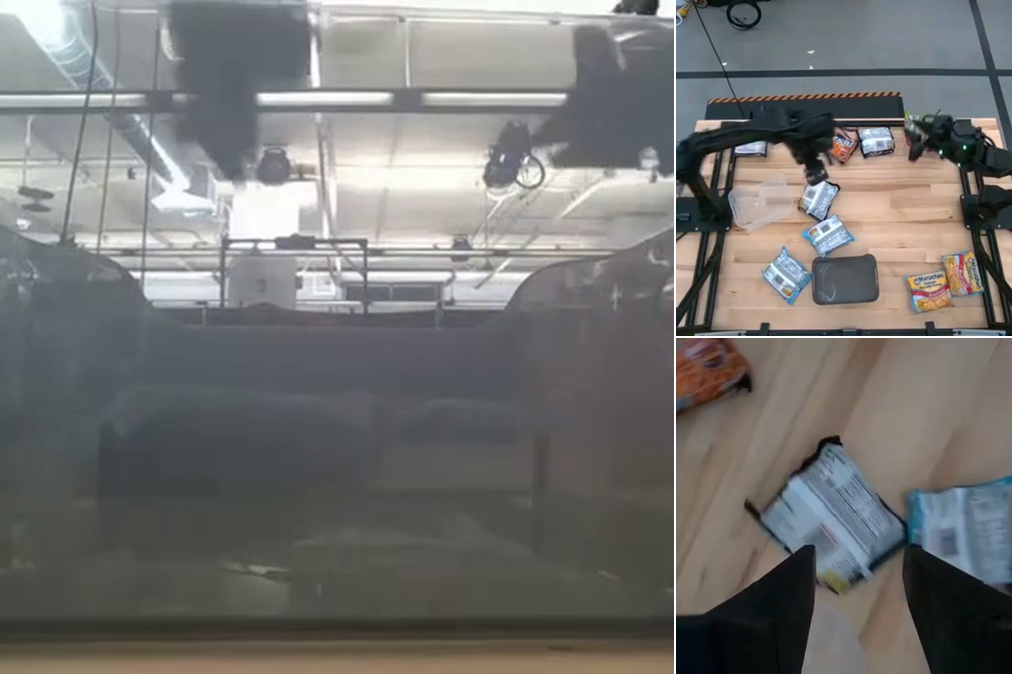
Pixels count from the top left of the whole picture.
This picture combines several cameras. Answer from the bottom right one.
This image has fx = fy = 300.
the black-and-white packet @ (830,518) lateral offset from jaws: 0.016 m left.
the black-and-white packet @ (830,518) along-axis distance ahead of gripper: 0.159 m.
